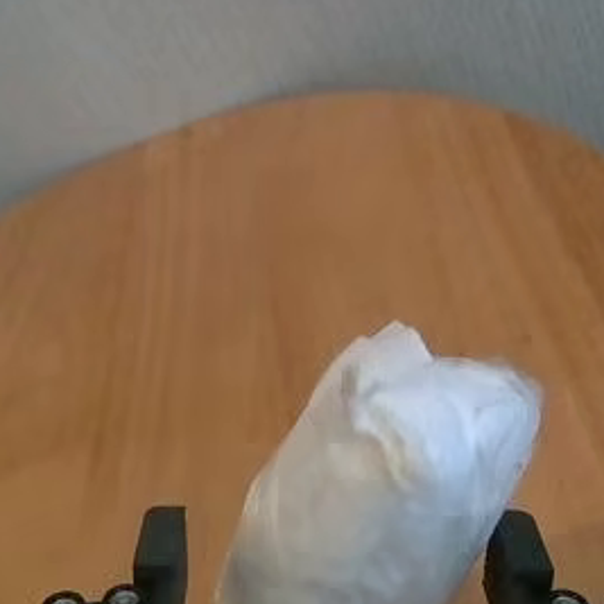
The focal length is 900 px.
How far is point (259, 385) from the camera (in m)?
0.334
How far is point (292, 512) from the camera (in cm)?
14.0
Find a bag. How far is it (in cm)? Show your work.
Location: (369, 528)
Opposite edges: (250, 489), (448, 599)
Size in pixels = √((448 − 250)² + (599 − 489)²) = 227 px
True size ≈ 3.6 cm
Depth = focal length × true size ÷ size in pixels = 900 × 3.6 ÷ 227 = 14.3 cm
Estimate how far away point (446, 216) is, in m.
0.349
